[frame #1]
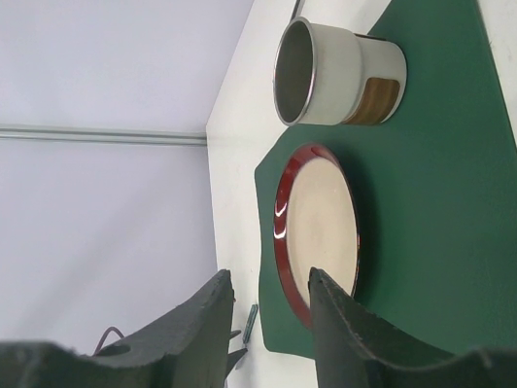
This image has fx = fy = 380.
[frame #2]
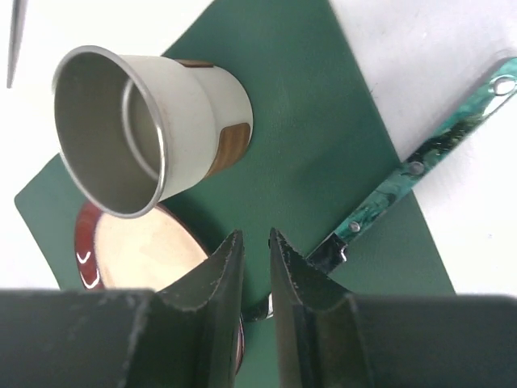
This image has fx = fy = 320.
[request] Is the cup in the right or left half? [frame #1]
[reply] right
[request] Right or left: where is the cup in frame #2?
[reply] left
